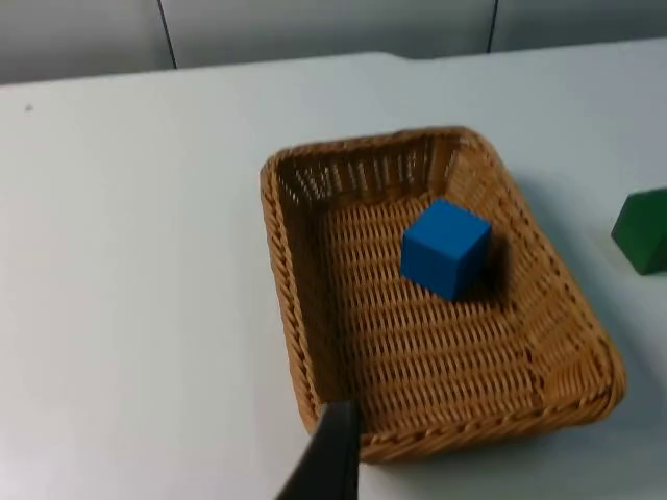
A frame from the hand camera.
Say the depth of the point at x=497, y=430. Give it in centimetres.
roughly 36.3 centimetres

The point at x=526, y=57 is how far from the point at x=281, y=406 in centimetres?
roughly 53.4 centimetres

Under 30 centimetres from the camera, the point at x=158, y=201? (Y/N)
N

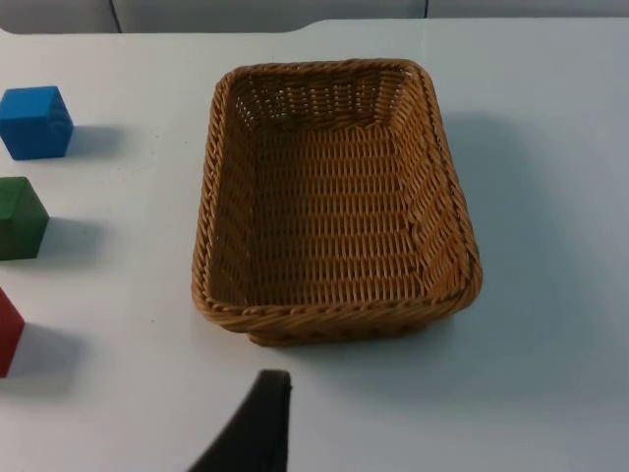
Say the depth of the point at x=335, y=232. Give it in centimetres.
roughly 51.7 centimetres

The point at x=315, y=451 is how far from the point at x=397, y=77 in centimetres?
roughly 35.2 centimetres

Under 20 centimetres from the camera, the point at x=277, y=369? (Y/N)
N

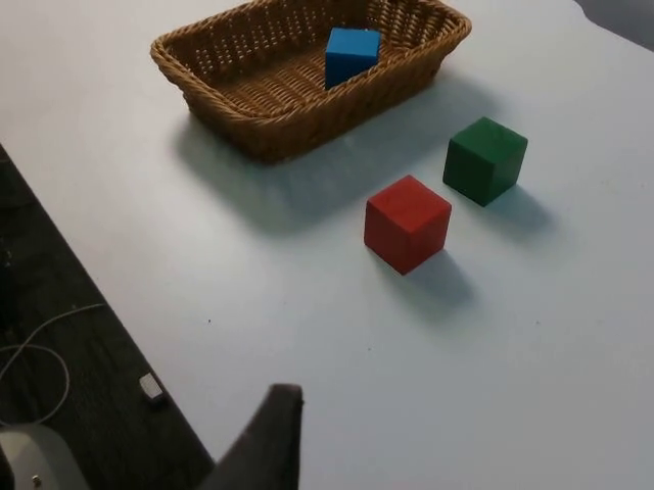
Say the depth of the point at x=576, y=184. Give it in centimetres.
roughly 58.8 centimetres

The point at x=238, y=46 is how far from the point at x=122, y=258 in centimetres?
roughly 29.2 centimetres

Under 100 centimetres from the camera, the point at x=498, y=316? (Y/N)
Y

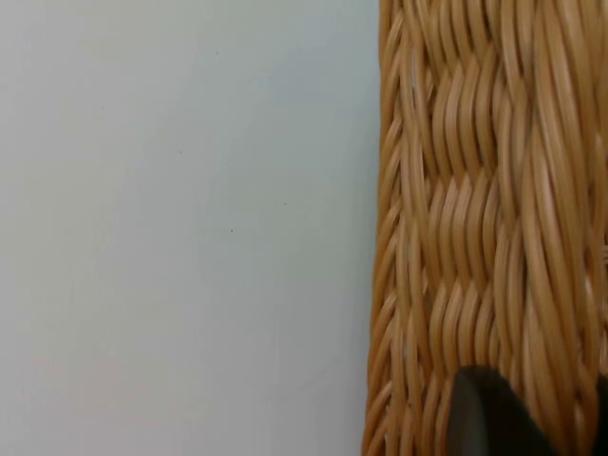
Say the depth of the point at x=238, y=288. Give it in centimetres.
roughly 26.3 centimetres

The point at x=238, y=288 is how far from the point at x=545, y=396 in centimetres?
roughly 17.7 centimetres

Under 13 centimetres from the camera, the point at x=349, y=86? (Y/N)
N

